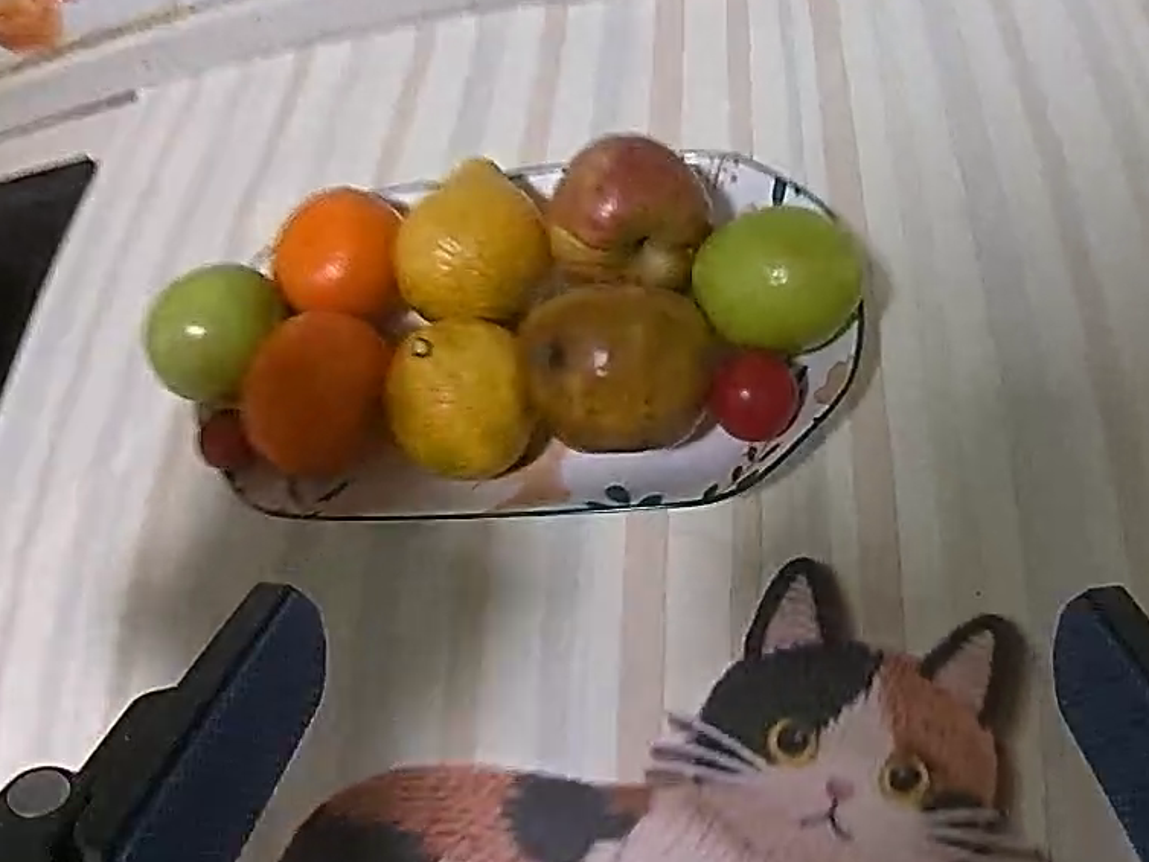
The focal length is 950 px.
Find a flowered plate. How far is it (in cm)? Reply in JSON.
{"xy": [704, 468], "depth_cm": 33.2}
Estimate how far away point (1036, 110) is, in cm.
42.2
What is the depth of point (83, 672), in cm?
33.7
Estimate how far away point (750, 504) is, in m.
0.34
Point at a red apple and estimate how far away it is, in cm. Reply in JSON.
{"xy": [628, 213], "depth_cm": 33.8}
